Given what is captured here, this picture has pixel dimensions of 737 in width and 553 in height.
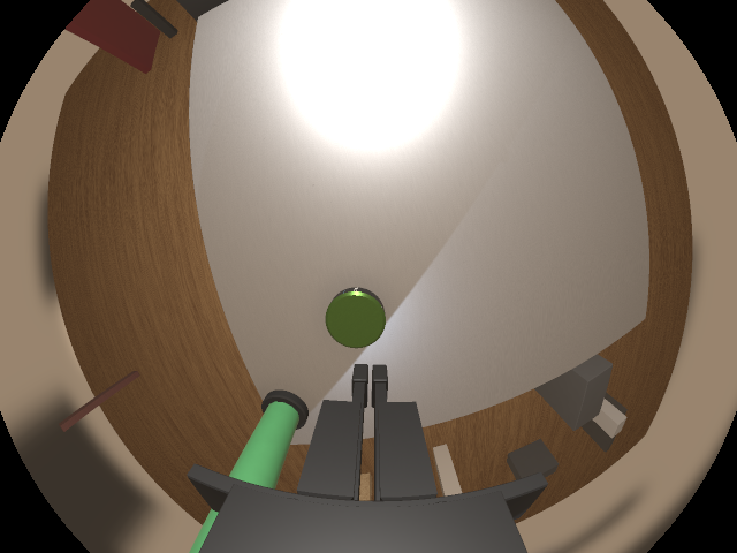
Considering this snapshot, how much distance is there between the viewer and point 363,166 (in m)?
0.329

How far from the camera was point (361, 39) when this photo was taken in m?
0.285

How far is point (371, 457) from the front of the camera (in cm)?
148.2

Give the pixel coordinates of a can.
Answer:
(356,318)

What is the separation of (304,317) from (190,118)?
17.51 inches

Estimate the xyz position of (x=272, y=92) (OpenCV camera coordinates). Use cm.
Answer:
(-16.2, -30.9, 30.6)

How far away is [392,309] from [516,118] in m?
0.396

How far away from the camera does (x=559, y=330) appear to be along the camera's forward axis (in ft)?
1.208

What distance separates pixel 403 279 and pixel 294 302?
0.171 m

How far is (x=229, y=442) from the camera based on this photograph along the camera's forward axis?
151.3 centimetres

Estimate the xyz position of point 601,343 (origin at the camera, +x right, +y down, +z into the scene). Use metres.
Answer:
(0.554, 0.160, 0.375)

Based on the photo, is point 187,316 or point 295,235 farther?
point 187,316

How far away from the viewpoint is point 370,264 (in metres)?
0.353

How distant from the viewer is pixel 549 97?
29.1 cm

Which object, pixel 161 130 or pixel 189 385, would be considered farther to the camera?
pixel 189 385

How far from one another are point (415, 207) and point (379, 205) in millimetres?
52

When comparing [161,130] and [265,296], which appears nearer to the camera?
[265,296]

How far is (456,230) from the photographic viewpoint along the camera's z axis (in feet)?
1.124
